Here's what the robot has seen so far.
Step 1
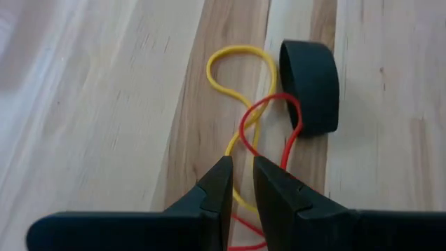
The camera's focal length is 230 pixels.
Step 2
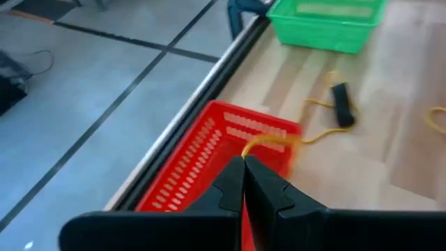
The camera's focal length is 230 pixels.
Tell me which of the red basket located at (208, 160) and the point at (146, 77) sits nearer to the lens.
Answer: The red basket located at (208, 160)
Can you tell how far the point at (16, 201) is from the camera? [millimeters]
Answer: Approximately 1462 mm
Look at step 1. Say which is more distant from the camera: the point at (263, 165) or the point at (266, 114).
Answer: The point at (266, 114)
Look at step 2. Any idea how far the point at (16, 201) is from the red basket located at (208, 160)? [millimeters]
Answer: Approximately 1837 mm
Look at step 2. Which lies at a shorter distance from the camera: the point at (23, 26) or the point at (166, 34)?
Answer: The point at (166, 34)
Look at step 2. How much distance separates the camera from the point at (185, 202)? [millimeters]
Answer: Approximately 262 mm
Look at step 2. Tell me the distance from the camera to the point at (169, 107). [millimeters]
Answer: Approximately 1629 mm
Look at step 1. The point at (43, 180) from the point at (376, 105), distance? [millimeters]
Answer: Approximately 189 mm
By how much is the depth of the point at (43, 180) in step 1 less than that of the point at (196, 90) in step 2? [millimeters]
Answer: 233 mm
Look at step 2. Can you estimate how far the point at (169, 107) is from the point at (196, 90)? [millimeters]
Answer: Approximately 1328 mm
